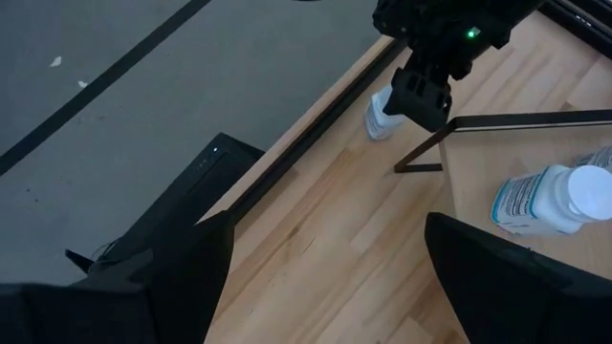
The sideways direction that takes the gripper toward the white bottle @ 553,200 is right.
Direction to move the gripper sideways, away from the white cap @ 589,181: left.
